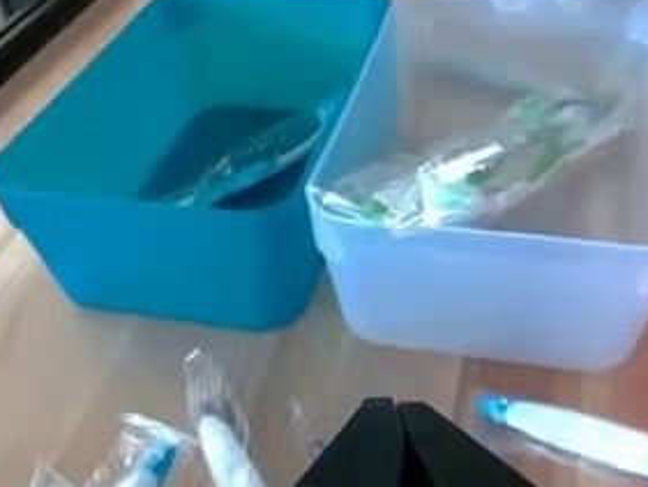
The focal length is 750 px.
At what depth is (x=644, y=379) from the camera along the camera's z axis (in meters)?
0.264

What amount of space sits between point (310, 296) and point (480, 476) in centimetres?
23.1

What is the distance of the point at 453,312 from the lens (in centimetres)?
26.0

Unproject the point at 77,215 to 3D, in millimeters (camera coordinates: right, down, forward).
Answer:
(-90, -10, 277)

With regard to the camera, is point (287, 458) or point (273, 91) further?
point (273, 91)

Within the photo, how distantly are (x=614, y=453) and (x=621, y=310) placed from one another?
47 millimetres

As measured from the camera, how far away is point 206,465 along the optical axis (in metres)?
0.251

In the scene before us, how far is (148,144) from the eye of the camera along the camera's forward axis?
0.400 m

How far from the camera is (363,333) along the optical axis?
286 millimetres

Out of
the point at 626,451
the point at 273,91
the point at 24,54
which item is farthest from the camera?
the point at 24,54

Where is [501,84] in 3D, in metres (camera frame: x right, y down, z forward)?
(0.091, -0.081, 0.393)

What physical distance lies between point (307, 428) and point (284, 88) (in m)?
0.225

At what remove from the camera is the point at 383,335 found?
283 mm

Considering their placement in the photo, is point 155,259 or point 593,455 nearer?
point 593,455

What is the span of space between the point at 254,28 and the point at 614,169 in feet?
0.653

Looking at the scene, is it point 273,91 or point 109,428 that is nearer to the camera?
point 109,428

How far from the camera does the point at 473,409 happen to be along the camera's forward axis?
261 mm

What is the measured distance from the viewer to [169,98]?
41.7 cm

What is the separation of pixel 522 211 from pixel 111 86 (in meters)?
0.203

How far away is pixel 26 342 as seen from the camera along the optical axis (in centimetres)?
31.0

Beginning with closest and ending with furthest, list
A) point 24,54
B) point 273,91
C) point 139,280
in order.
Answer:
point 139,280 < point 273,91 < point 24,54

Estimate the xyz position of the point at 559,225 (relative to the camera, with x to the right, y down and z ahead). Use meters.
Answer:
(0.104, -0.008, 0.332)

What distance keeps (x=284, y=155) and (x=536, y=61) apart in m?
0.132
